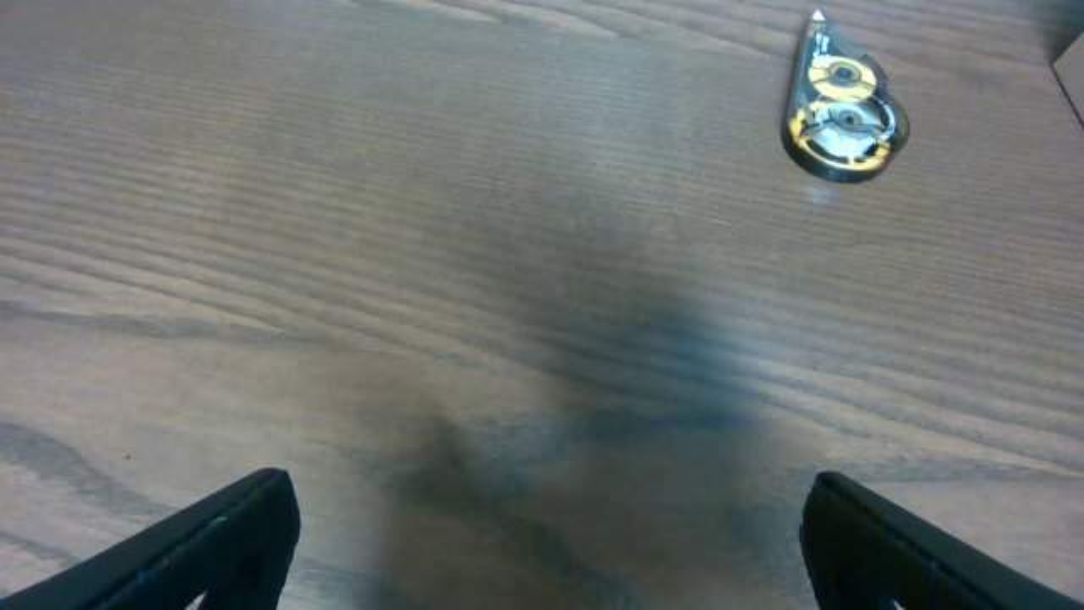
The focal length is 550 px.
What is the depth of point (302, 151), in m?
0.234
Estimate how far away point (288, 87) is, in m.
0.252
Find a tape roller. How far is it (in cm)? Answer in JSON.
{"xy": [844, 121], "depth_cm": 22.5}
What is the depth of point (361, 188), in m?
0.225
